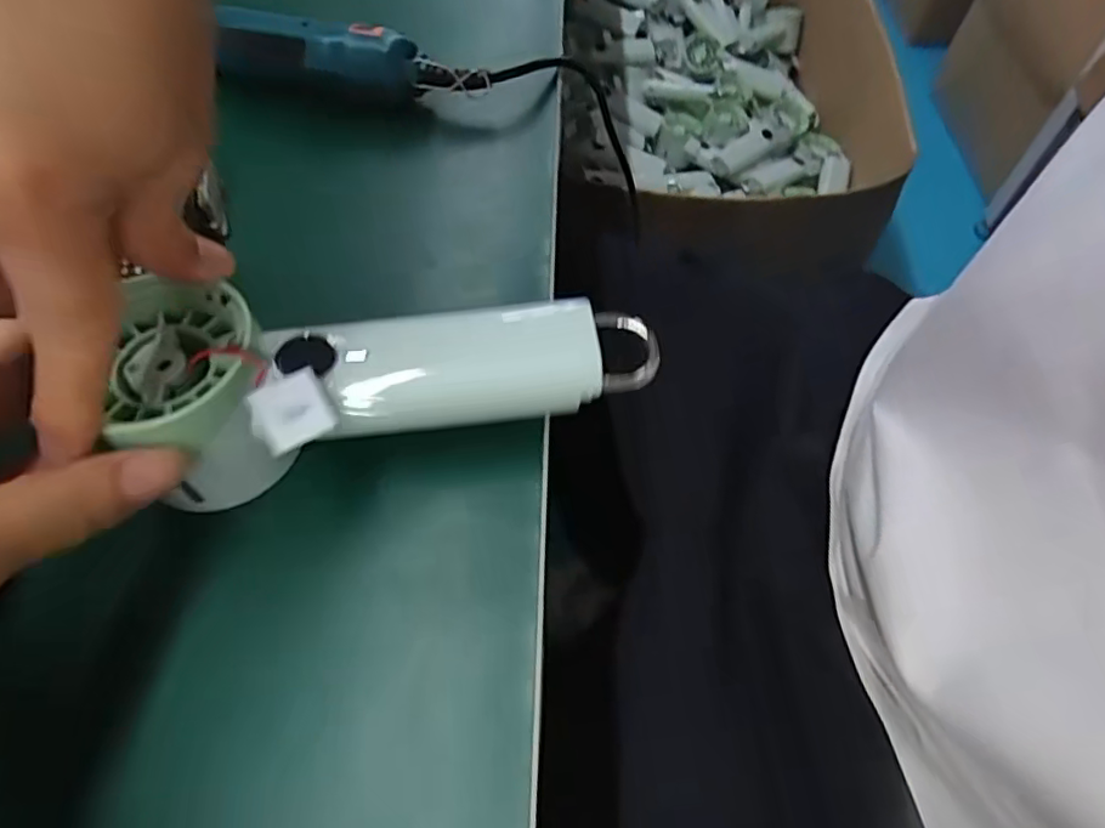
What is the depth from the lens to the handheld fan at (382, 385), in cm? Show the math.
Opposite edges: (116, 357), (651, 382)
Real span across the view ≈ 19.1 cm
Span in pixels = sqrt((651 - 116)^2 + (382 - 357)^2) = 536 px
Focal length ≈ 690 px
Distance from the camera = focal length * real span / span in pixels = 690 * 19.1 / 536 = 24.6 cm
